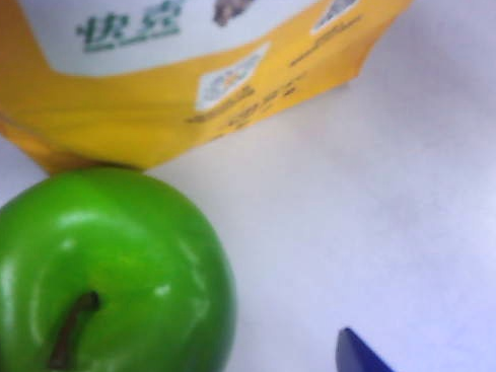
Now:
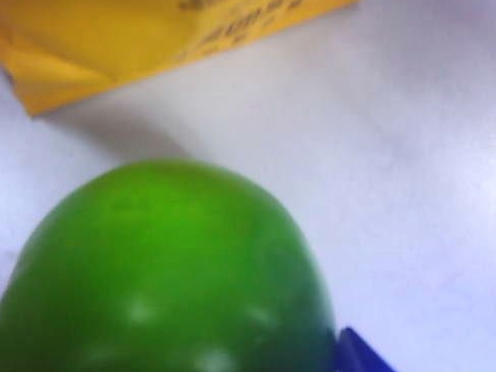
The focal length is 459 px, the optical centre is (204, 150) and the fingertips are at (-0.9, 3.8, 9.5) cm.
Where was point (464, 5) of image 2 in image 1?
[449, 76]
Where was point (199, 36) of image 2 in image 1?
[204, 136]
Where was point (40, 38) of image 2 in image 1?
[70, 143]
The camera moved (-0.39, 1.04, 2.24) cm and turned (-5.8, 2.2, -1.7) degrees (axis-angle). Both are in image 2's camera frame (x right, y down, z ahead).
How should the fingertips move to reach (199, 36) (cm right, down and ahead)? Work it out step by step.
In image 1: (204, 136)
Lens distortion: small
Without the rotation = (204, 136) rotated by (5.8, -2.2, 1.7) degrees = (187, 89)
Shift in y = 89 − 36 = 53 px
Pixels from centre = 89 − 150 = -61 px
Depth = (focal length × move down − pixels from centre × move ahead) / shift = (459 × 1.04 − (-61) × 2.24) / 53 = (477.36 − (-136.64)) / 53 = 614 / 53 = 11.6 cm
Right of the camera = (x − centre x) × depth / focal length = (199 − 204) × 11.6 / 459 = -0.1 cm
Down from the camera = (y − centre y) × depth / focal length = (36 − 150) × 11.6 / 459 = -2.9 cm
Offset = (right, down, depth) − fingertips = (-0.1, -2.9, 11.6) − (-0.9, 3.8, 9.5) = (0.8, -6.7, 2.1) cm
If I closed now, would that point be between the fingertips? no
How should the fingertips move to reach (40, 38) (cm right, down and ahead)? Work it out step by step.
In image 1: (70, 143)
Lens distortion: small
Without the rotation = (70, 143) rotated by (5.8, -2.2, 1.7) degrees = (51, 92)
Shift in y = 92 − 38 = 54 px
Pixels from centre = 92 − 150 = -58 px
Depth = (focal length × move down − pixels from centre × move ahead) / shift = (459 × 1.04 − (-58) × 2.24) / 54 = (477.36 − (-129.92)) / 54 = 607.28 / 54 = 11.2 cm
Right of the camera = (x − centre x) × depth / focal length = (40 − 204) × 11.2 / 459 = -4.0 cm
Down from the camera = (y − centre y) × depth / focal length = (38 − 150) × 11.2 / 459 = -2.7 cm
Offset = (right, down, depth) − fingertips = (-4.0, -2.7, 11.2) − (-0.9, 3.8, 9.5) = (-3.1, -6.5, 1.7) cm
If I closed now, would that point be between the fingertips? no
